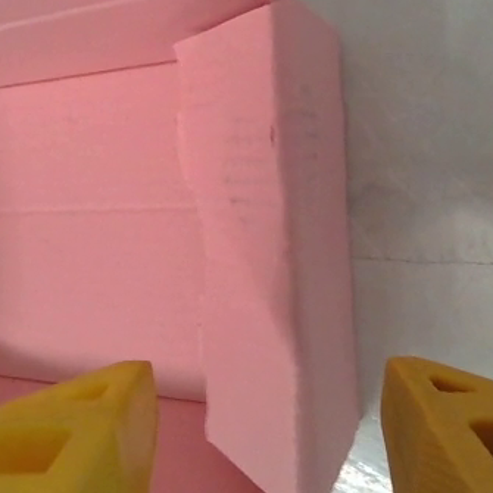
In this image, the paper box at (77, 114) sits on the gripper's left.
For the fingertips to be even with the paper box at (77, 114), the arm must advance 10.5 cm.
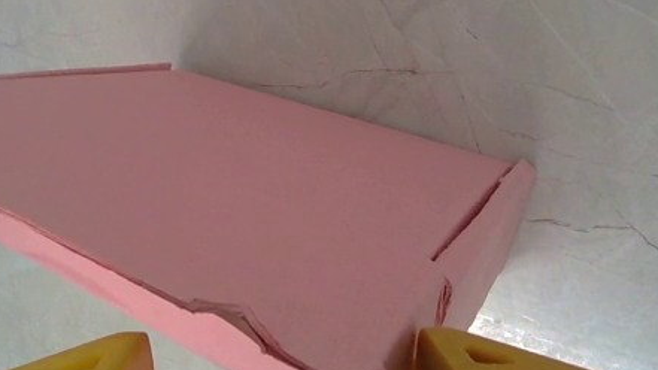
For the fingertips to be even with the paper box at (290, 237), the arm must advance 2.4 cm.
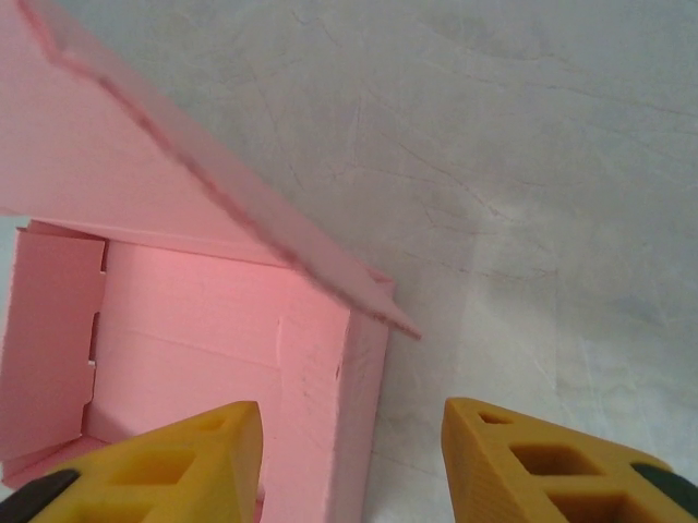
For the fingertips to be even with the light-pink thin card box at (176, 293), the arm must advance 10.5 cm.
